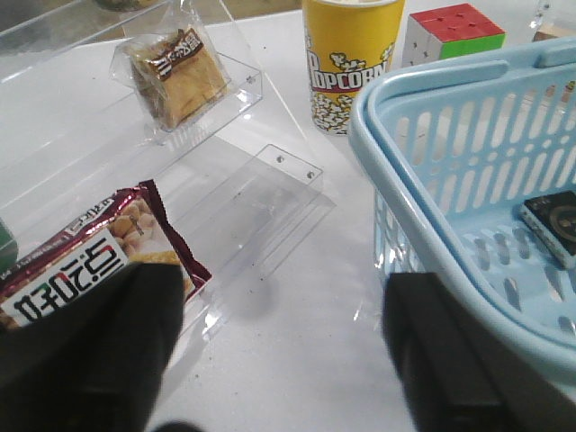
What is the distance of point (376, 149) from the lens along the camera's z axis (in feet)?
0.896

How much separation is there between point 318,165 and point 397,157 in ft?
0.886

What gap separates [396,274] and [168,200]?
1.395 ft

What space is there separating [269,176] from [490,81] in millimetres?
261

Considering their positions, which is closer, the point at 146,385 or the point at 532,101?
the point at 146,385

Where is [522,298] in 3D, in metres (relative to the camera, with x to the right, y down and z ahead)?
(0.207, 0.091, 0.395)

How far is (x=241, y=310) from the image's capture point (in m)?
0.405

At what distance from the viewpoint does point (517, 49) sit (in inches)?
13.43

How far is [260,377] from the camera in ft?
1.192

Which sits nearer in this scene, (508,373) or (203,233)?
(508,373)

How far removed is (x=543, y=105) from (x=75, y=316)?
0.412 meters

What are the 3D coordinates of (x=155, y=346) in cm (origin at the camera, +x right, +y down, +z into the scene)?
(-2.7, 3.0, 9.0)

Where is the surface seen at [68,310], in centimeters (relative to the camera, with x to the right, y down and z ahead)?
(-4.2, 2.2, 8.6)

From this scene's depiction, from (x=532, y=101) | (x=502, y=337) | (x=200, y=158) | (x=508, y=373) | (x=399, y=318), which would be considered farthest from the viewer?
(x=200, y=158)

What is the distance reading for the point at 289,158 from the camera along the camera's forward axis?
542 mm

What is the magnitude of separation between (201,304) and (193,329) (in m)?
0.025

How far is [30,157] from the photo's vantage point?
0.558m

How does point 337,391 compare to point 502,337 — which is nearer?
point 502,337

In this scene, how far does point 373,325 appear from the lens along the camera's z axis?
39.1cm

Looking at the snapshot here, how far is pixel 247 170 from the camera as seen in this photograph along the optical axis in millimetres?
530

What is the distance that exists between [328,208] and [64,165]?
12.95 inches

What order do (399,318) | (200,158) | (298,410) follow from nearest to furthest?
(399,318)
(298,410)
(200,158)

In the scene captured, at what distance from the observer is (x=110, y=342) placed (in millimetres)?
83
